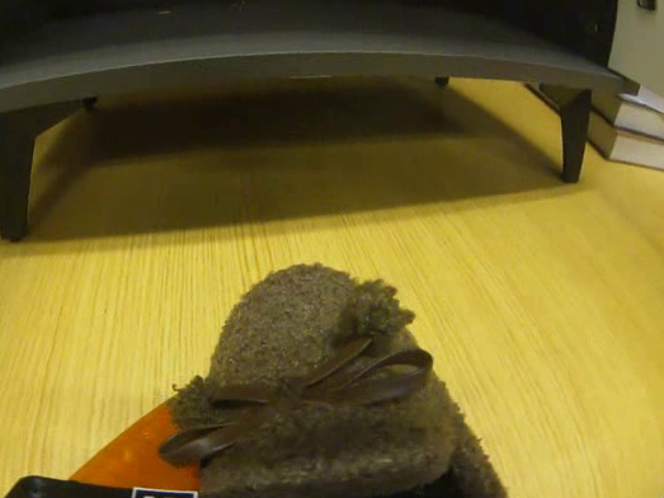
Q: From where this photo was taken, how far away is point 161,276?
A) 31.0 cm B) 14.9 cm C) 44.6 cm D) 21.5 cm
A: D) 21.5 cm
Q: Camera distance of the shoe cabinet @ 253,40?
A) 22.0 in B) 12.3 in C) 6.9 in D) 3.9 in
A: C) 6.9 in
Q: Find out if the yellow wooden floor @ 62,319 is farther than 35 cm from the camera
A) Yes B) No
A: B) No
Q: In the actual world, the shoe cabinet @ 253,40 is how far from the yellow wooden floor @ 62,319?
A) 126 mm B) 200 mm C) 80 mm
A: B) 200 mm
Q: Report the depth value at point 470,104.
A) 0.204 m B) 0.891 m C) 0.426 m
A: C) 0.426 m
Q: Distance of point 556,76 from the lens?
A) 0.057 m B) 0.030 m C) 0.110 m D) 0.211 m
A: D) 0.211 m
